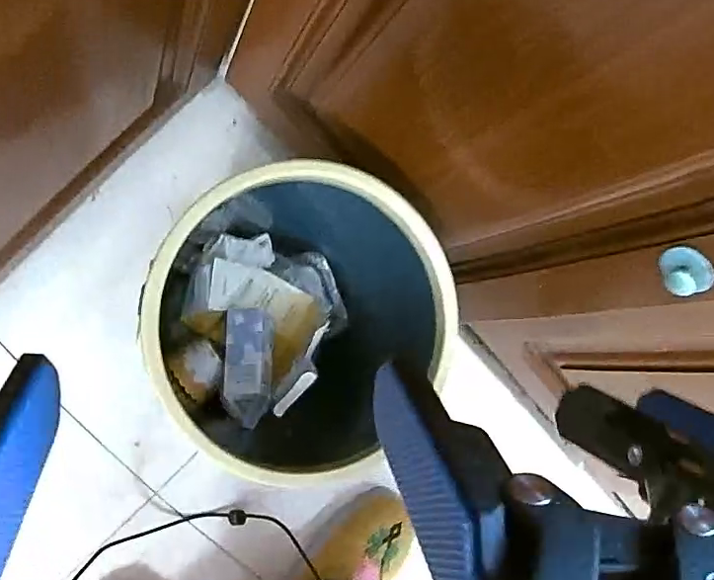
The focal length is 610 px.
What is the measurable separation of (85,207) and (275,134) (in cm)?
21.7

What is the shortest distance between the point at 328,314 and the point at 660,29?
42.3cm

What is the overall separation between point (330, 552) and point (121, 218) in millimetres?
427

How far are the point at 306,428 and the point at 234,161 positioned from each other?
0.29m

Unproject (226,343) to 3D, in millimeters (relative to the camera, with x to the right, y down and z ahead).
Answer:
(-115, 48, 536)

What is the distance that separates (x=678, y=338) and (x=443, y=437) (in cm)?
39.9

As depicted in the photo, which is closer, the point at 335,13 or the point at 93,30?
the point at 93,30

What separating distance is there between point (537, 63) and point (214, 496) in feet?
1.70

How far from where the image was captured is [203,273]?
0.54m

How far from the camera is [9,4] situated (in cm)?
19.0

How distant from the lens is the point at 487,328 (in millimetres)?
636

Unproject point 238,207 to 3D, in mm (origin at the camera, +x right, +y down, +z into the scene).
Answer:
(-101, -71, 514)

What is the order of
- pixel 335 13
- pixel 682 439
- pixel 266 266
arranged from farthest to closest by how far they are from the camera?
1. pixel 266 266
2. pixel 335 13
3. pixel 682 439

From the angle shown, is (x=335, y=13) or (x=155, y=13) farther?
(x=335, y=13)

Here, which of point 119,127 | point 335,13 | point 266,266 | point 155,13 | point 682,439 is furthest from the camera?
point 266,266

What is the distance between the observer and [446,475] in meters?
0.09

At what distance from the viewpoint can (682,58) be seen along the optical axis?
0.24m

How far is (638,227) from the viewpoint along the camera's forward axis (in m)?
0.35

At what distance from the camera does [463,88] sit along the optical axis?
1.226 feet

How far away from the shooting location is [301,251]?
1.996 feet

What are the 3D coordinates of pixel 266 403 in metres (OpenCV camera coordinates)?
(-0.080, 0.104, 0.546)

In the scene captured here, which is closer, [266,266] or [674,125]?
[674,125]

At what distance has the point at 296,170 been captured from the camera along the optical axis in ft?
1.40
